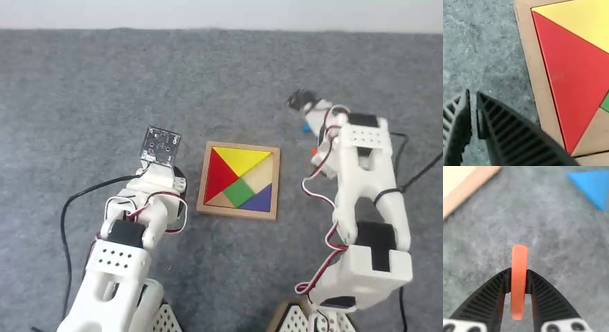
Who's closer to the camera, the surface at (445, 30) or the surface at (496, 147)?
the surface at (496, 147)
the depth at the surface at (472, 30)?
0.186 metres
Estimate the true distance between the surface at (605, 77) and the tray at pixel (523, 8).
0.065 metres
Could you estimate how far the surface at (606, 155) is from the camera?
0.174 metres
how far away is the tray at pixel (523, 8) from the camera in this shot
0.189 metres
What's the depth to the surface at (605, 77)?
0.182 metres
